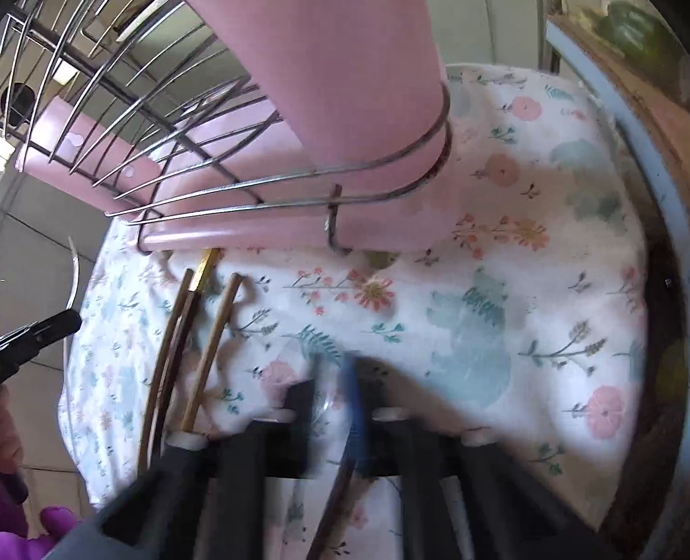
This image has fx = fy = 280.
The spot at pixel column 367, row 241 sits 119 millimeters from the camera.
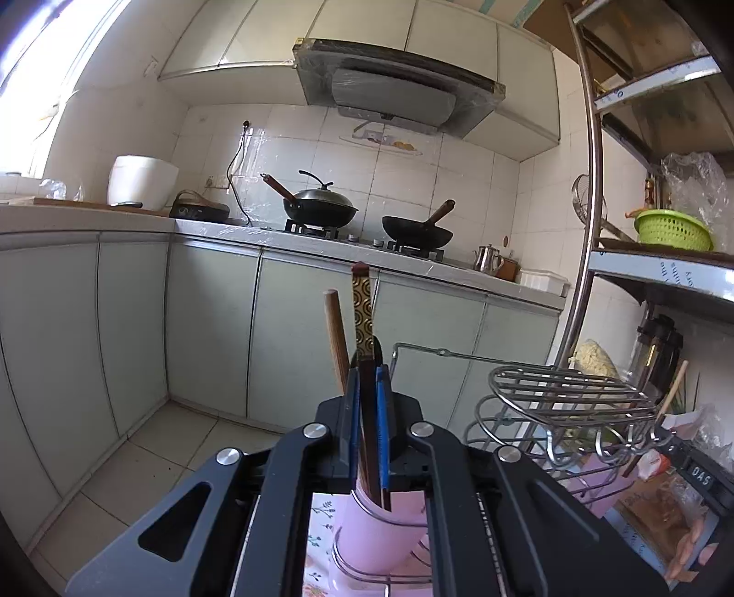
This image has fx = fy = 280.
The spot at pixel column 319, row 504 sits 263 millimeters from the camera.
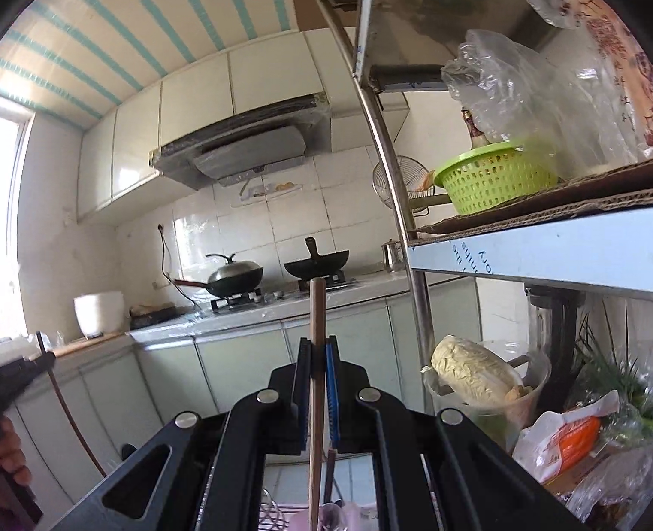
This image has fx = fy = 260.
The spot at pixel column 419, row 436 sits 64 millimeters from the camera.
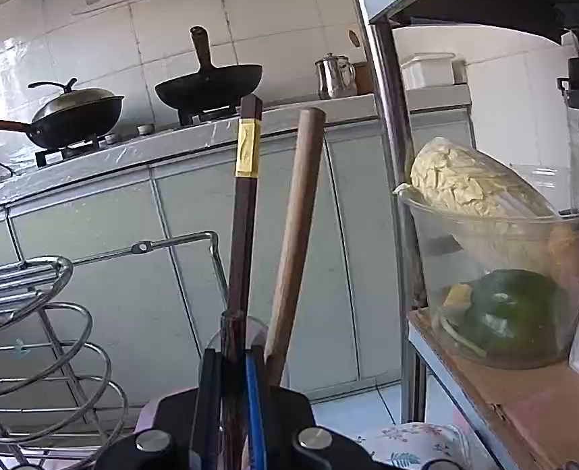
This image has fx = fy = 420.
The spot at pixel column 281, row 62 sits 1379 millimeters from the camera.
